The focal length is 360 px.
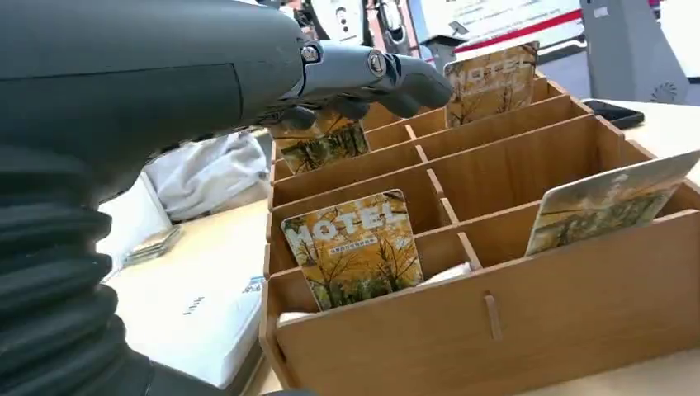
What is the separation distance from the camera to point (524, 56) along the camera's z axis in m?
0.205

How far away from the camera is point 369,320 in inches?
6.40

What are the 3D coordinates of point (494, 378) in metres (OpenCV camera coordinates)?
(0.069, 0.088, 0.173)

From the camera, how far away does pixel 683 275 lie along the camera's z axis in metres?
0.156

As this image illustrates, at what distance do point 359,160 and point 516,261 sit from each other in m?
0.120

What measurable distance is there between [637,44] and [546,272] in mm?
1378

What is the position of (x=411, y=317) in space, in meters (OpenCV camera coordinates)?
(0.025, 0.054, 0.162)

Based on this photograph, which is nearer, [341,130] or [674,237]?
[674,237]

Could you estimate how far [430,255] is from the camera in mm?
179

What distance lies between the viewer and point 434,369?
17.1cm

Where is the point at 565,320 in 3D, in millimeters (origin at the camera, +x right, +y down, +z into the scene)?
(97, 56, 163)

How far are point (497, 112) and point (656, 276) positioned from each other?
126 mm

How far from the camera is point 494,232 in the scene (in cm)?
17.8

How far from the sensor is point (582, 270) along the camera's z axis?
155 millimetres

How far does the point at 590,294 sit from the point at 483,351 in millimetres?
55

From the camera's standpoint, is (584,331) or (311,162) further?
(311,162)

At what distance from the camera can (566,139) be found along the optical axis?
0.694ft

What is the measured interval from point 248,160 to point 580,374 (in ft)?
1.882

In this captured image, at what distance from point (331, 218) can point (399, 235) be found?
0.033 m

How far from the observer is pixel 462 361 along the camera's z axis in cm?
17.0

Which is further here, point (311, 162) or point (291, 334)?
point (311, 162)
